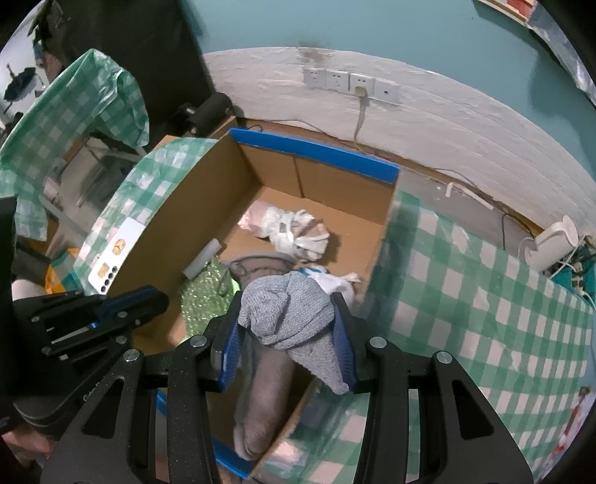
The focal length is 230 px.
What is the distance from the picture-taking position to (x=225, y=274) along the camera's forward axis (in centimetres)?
21.5

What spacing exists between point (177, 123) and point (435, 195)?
43.55 inches

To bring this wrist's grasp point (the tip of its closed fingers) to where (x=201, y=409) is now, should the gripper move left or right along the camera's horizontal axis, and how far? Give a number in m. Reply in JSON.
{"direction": "left", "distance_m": 0.024}

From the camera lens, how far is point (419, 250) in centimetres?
25.7

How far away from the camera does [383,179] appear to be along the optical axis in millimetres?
215

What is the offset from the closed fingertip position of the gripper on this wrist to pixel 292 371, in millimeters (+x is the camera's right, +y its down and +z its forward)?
(2, 65, 31)

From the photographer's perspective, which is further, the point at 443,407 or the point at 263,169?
the point at 263,169

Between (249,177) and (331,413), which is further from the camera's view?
(249,177)

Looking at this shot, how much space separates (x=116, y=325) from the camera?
0.108 meters

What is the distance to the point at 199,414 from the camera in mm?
43

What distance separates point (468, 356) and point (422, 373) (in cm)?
25.6

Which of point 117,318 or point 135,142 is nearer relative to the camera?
point 117,318

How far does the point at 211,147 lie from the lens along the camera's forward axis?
0.263 meters

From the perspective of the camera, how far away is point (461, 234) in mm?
254

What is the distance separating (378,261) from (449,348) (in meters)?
0.152

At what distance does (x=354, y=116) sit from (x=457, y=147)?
39.2 centimetres

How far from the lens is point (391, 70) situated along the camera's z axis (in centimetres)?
49.6

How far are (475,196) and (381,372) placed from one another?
0.949 meters

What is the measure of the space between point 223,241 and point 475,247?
364mm

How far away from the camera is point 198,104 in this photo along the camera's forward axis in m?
0.877

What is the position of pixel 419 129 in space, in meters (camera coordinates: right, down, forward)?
(0.445, -0.379, 0.621)

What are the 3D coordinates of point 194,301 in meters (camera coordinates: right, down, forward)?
(-0.118, 0.076, 0.265)

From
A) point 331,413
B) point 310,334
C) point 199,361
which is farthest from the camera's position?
point 331,413

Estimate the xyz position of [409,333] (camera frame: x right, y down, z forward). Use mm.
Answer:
(138, 105, 220)

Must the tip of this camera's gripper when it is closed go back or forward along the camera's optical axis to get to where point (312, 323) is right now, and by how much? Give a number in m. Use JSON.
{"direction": "back", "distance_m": 0.037}

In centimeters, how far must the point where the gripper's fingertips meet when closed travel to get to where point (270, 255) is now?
8.2

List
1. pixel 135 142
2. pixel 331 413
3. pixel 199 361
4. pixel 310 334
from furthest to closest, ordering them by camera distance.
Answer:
1. pixel 135 142
2. pixel 331 413
3. pixel 310 334
4. pixel 199 361
